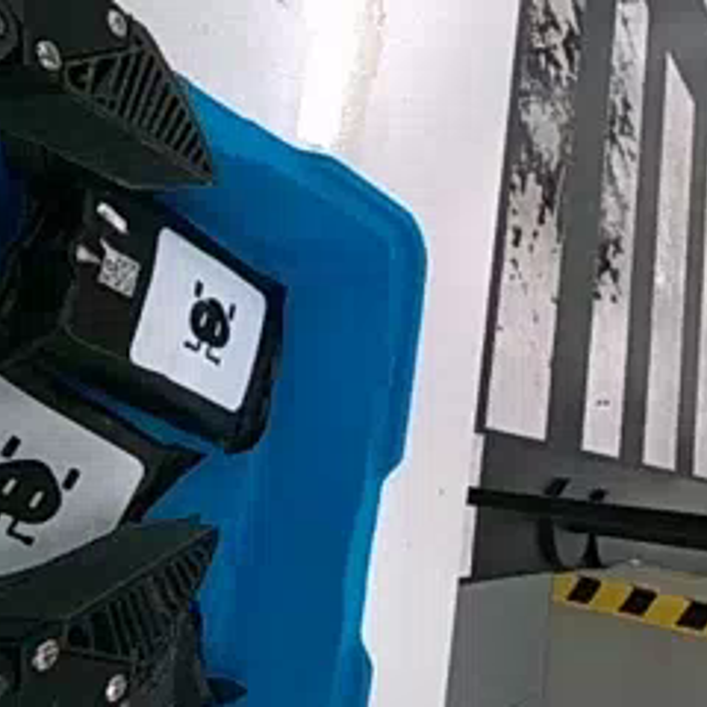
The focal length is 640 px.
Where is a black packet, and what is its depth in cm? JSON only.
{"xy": [125, 301], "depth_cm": 22.5}
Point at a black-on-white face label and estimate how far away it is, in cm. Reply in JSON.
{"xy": [25, 484], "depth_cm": 20.7}
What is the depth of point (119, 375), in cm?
22.8
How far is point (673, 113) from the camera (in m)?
3.567
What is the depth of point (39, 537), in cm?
20.9
